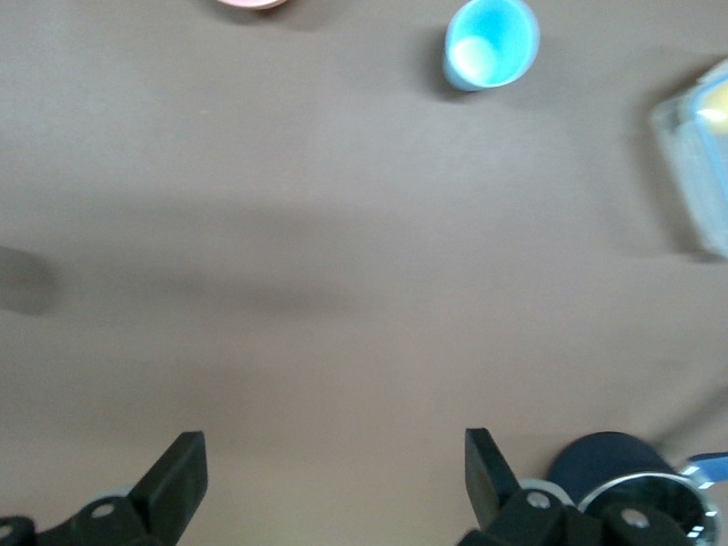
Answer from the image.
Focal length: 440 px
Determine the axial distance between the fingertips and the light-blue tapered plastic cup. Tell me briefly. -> 32.4 cm more.
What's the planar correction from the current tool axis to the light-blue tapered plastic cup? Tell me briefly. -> Translate 14.4 cm to the right and 26.9 cm up.
